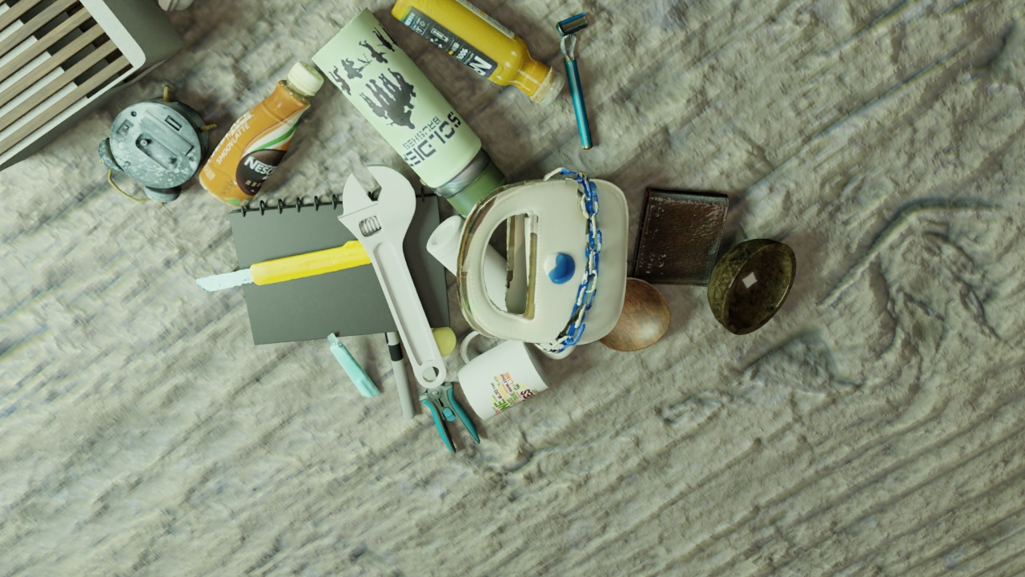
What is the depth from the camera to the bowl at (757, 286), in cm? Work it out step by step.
Opposite edges: (750, 239), (750, 333)
Physical span across the view ≈ 11.3 cm
Apparent span = 333 - 239 = 94 px
Focal length ≈ 730 px
Distance from the camera = focal length * physical span / apparent span = 730 * 11.3 / 94 = 87.8 cm
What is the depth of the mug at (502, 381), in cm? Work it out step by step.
Opposite edges: (473, 331), (511, 407)
Physical span across the view ≈ 10.5 cm
Apparent span = sqrt((511 - 473)^2 + (407 - 331)^2) = 85 px
Distance from the camera = focal length * physical span / apparent span = 730 * 10.5 / 85 = 90.2 cm
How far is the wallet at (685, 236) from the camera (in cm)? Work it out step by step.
Opposite edges: (688, 190), (672, 284)
Physical span across the view ≈ 11.4 cm
Apparent span = sqrt((688 - 672)^2 + (284 - 190)^2) = 95 px
Distance from the camera = focal length * physical span / apparent span = 730 * 11.4 / 95 = 87.6 cm
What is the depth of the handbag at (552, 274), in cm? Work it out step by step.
Opposite edges: (558, 167), (558, 359)
Physical span across the view ≈ 20.6 cm
Apparent span = 359 - 167 = 192 px
Distance from the camera = focal length * physical span / apparent span = 730 * 20.6 / 192 = 78.3 cm
